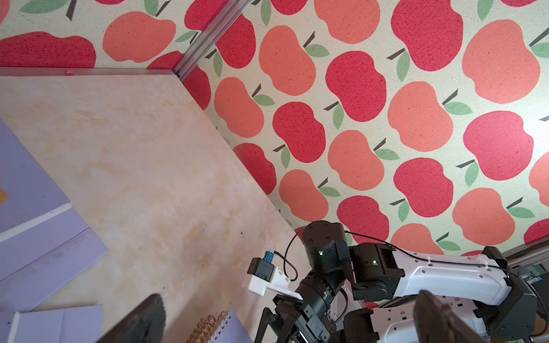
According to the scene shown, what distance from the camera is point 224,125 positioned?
81.7 centimetres

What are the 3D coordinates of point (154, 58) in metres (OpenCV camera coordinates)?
(-0.316, -0.281, 0.660)

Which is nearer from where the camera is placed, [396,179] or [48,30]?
[48,30]

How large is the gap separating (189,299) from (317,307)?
20.4cm

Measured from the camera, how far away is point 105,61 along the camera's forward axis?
0.541 meters

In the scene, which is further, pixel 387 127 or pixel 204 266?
pixel 387 127

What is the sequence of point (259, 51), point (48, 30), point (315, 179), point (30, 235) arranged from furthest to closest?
point (315, 179) > point (259, 51) > point (48, 30) > point (30, 235)

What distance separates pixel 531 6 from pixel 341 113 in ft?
1.517

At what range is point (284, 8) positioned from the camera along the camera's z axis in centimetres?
65.7

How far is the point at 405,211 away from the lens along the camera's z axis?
0.744 metres

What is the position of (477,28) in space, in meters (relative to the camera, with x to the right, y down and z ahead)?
(0.482, -0.317, 0.553)

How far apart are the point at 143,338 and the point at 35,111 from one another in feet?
1.441

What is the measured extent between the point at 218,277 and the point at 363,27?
0.648 meters

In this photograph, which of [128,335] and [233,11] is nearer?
[128,335]

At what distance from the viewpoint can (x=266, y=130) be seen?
782mm

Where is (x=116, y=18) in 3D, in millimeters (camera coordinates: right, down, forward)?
(-298, -272, 473)

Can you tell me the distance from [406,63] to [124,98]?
0.670m

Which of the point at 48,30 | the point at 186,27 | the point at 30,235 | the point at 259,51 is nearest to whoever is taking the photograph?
the point at 30,235

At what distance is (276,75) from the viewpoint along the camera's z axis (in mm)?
718

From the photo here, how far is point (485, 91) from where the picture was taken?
0.588 metres

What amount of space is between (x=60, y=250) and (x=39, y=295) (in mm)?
48

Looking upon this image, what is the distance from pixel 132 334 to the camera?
80 mm

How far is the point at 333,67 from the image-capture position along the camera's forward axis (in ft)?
2.194
